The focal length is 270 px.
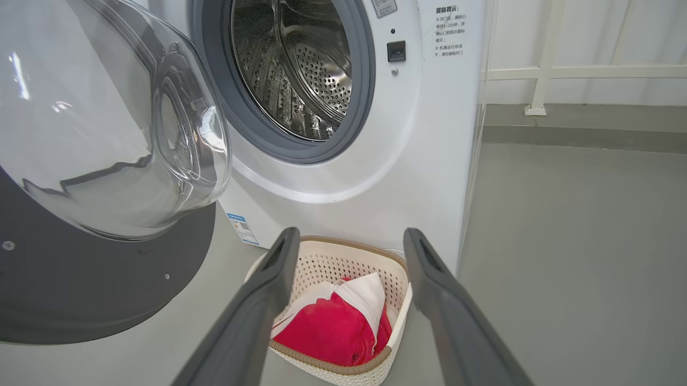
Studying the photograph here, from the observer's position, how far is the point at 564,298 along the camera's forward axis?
1.696ft

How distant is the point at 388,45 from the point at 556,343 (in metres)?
0.56

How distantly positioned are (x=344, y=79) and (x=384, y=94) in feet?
1.44

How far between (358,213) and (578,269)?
0.51 metres

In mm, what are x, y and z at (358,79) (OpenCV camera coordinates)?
(22, -185, 358)

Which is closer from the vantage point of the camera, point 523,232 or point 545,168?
point 523,232

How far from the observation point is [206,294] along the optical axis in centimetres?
70.1

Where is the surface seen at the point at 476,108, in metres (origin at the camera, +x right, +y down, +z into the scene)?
(0.159, -0.127, 0.309)

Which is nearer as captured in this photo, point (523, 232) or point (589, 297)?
point (589, 297)

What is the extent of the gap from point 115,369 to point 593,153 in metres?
1.54

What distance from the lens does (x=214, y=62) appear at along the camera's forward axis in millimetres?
474

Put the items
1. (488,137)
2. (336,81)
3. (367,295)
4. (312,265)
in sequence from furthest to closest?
(488,137), (336,81), (312,265), (367,295)

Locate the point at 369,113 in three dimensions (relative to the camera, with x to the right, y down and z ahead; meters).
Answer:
(0.040, -0.149, 0.389)

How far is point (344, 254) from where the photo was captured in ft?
1.86

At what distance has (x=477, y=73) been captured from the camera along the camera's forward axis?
0.29 meters

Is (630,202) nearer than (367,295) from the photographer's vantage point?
No

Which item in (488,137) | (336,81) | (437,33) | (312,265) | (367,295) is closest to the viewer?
(437,33)

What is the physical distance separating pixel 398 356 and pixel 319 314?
171mm

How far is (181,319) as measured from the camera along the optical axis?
65.0 cm

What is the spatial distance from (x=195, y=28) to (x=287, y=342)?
1.833 feet

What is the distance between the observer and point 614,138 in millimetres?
876

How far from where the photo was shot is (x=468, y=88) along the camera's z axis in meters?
0.30

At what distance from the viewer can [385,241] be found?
1.689 feet
